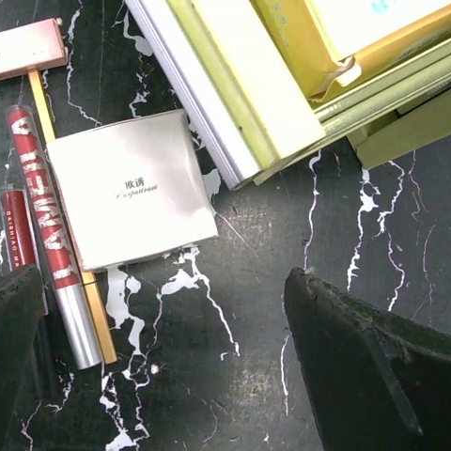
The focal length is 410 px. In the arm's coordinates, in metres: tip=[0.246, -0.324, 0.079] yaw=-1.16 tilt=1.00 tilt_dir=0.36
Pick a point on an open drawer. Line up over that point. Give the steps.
Open drawer: at (247, 103)
Going straight down, the gripper lands at: (153, 278)
Offset right in the image: about 0.013 m
Offset up in the image: about 0.034 m
Image right, in the arm's axes = (cos(yaw), sin(yaw)) = (cos(-1.16), sin(-1.16)) = (0.399, -0.917)
Image up, in the arm's axes = (-sin(yaw), cos(yaw)) = (0.917, 0.399)
Move = offset right * image right + offset up * image up = 0.013 * (0.399, -0.917) + 0.034 * (0.917, 0.399) = (0.036, 0.002) m
Target = tip + move = (0.246, -0.324) + (0.036, 0.002) = (0.282, -0.322) m
Length of the move = sqrt(0.036^2 + 0.002^2) = 0.036 m
Already lined up (within 0.02 m)? 0.036 >= 0.02, so no
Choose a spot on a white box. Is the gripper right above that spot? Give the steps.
White box: at (132, 191)
Going straight down, the gripper lands at: (153, 278)
Offset right in the image: about -0.011 m
Offset up in the image: about 0.034 m
Image right, in the arm's axes = (cos(yaw), sin(yaw)) = (cos(-1.16), sin(-1.16)) = (0.399, -0.917)
Image up, in the arm's axes = (-sin(yaw), cos(yaw)) = (0.917, 0.399)
Move = offset right * image right + offset up * image up = -0.011 * (0.399, -0.917) + 0.034 * (0.917, 0.399) = (0.027, 0.024) m
Target = tip + move = (0.246, -0.324) + (0.027, 0.024) = (0.273, -0.300) m
Length of the move = sqrt(0.027^2 + 0.024^2) = 0.036 m
Lined up (within 0.02 m)? 0.036 >= 0.02, so no
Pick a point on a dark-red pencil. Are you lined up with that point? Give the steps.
Dark-red pencil: at (43, 202)
Going straight down, the gripper lands at: (153, 278)
Offset right in the image: about -0.053 m
Offset up in the image: about 0.035 m
Image right, in the arm's axes = (cos(yaw), sin(yaw)) = (cos(-1.16), sin(-1.16)) = (0.399, -0.917)
Image up, in the arm's axes = (-sin(yaw), cos(yaw)) = (0.917, 0.399)
Move = offset right * image right + offset up * image up = -0.053 * (0.399, -0.917) + 0.035 * (0.917, 0.399) = (0.011, 0.063) m
Target = tip + move = (0.246, -0.324) + (0.011, 0.063) = (0.257, -0.261) m
Length of the move = sqrt(0.011^2 + 0.063^2) = 0.064 m
Lined up (within 0.02 m)? 0.064 >= 0.02, so no
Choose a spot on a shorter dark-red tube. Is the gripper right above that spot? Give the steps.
Shorter dark-red tube: at (18, 230)
Going straight down, the gripper lands at: (153, 278)
Offset right in the image: about -0.066 m
Offset up in the image: about 0.022 m
Image right, in the arm's axes = (cos(yaw), sin(yaw)) = (cos(-1.16), sin(-1.16)) = (0.399, -0.917)
Image up, in the arm's axes = (-sin(yaw), cos(yaw)) = (0.917, 0.399)
Move = offset right * image right + offset up * image up = -0.066 * (0.399, -0.917) + 0.022 * (0.917, 0.399) = (-0.006, 0.069) m
Target = tip + move = (0.246, -0.324) + (-0.006, 0.069) = (0.240, -0.255) m
Length of the move = sqrt((-0.006)^2 + 0.069^2) = 0.069 m
Lined up (within 0.02 m)? 0.069 >= 0.02, so no
